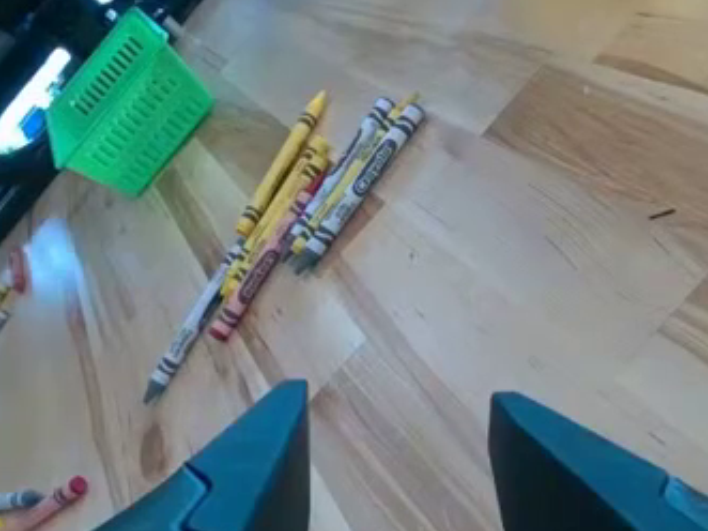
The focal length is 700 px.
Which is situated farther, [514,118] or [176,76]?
[176,76]

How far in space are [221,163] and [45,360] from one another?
173 millimetres

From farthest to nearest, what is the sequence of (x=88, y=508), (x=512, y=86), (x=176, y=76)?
(x=176, y=76)
(x=88, y=508)
(x=512, y=86)

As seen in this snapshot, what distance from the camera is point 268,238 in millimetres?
335

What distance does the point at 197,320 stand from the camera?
339 mm

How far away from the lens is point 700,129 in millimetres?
214

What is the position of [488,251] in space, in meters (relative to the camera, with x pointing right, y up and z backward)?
(0.047, 0.005, -0.244)

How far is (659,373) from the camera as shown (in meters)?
0.18

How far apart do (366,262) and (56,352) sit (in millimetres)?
260

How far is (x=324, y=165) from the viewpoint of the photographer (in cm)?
34.4

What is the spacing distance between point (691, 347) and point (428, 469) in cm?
8.3

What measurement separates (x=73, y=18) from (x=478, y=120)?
1.574ft

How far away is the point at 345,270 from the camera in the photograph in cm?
29.2

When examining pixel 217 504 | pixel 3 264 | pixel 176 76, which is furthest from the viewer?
pixel 3 264

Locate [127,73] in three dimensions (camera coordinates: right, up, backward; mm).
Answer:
(-177, 149, -547)

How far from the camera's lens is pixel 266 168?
39.0cm

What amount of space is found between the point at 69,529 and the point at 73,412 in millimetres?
78

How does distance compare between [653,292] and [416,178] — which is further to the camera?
[416,178]

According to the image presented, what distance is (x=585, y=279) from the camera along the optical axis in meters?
0.21

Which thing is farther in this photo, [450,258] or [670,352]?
[450,258]

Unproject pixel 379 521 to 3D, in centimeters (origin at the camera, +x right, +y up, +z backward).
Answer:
(0.8, -7.9, -21.1)

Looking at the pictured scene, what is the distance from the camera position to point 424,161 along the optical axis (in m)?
0.30

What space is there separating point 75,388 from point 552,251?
29.3 cm
